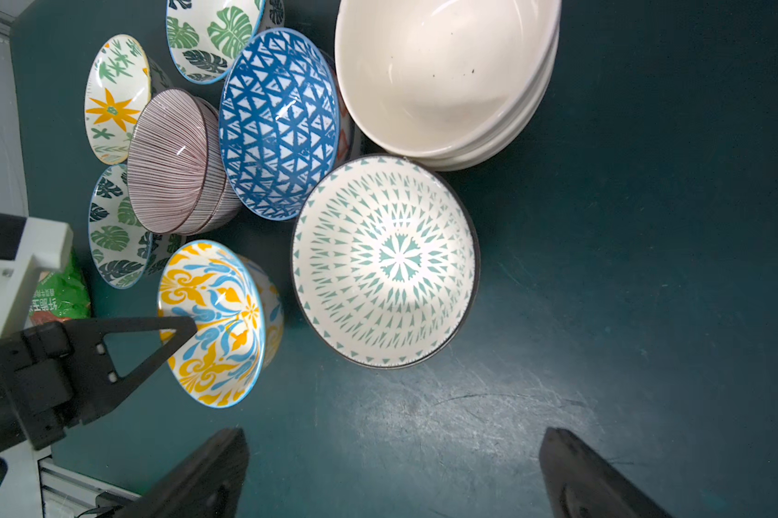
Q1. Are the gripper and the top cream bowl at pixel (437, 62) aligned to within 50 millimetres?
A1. No.

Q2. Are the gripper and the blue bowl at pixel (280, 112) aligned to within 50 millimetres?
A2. No.

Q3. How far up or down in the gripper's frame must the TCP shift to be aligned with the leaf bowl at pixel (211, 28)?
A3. The TCP, moving up or down in the gripper's frame to center on the leaf bowl at pixel (211, 28), needs to go 151 millimetres up.

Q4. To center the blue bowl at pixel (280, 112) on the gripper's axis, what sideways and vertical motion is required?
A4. The in-plane displacement from the gripper axis to the blue bowl at pixel (280, 112) amounts to 89 millimetres to the left and 83 millimetres up.

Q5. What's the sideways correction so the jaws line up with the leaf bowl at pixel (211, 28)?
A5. The sideways correction needed to align the end effector with the leaf bowl at pixel (211, 28) is 170 millimetres to the left.

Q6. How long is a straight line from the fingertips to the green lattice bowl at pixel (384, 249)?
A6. Right now, the green lattice bowl at pixel (384, 249) is 154 millimetres from the gripper tips.

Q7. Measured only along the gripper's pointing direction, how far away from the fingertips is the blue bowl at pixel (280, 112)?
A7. The along-axis distance from the fingertips to the blue bowl at pixel (280, 112) works out to 228 millimetres.

